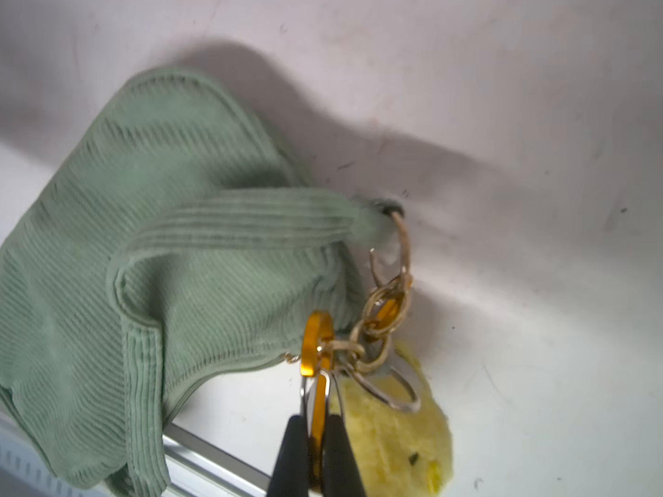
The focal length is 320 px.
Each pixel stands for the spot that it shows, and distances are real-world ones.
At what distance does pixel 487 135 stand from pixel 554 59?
35 millimetres

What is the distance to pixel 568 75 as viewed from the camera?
13.5cm

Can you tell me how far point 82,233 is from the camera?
6.90 inches

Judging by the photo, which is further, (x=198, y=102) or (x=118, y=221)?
(x=118, y=221)

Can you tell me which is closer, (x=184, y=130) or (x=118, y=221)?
(x=184, y=130)

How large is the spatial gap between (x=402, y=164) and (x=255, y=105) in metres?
0.076

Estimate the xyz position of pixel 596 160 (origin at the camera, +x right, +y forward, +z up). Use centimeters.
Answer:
(11.2, 14.1, 3.5)

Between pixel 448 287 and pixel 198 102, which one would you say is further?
pixel 448 287

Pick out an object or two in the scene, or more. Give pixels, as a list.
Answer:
- orange clip (318, 344)

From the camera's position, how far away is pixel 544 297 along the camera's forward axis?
6.23 inches

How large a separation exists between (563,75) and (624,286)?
3.64 inches

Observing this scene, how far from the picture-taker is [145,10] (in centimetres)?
14.9

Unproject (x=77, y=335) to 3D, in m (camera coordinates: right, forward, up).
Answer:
(-0.155, 0.182, -0.050)

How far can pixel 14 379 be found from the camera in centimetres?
19.9

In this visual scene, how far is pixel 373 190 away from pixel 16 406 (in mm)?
276

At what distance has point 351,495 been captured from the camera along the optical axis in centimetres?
6.5

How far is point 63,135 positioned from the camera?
17.2 centimetres

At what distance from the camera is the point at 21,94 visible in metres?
0.171
